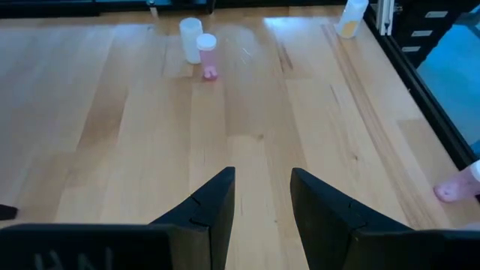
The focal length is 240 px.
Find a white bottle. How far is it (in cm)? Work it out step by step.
Location: (190, 23)
Endpoints: (190, 17), (190, 63)
Size in pixels = 63 - 17 = 46 px
Real size: about 6.6 cm
Depth = focal length * real size / size in pixels = 240 * 6.6 / 46 = 34.4 cm
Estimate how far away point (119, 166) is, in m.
0.288
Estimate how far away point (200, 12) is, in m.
0.466
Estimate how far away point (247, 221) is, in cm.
25.7
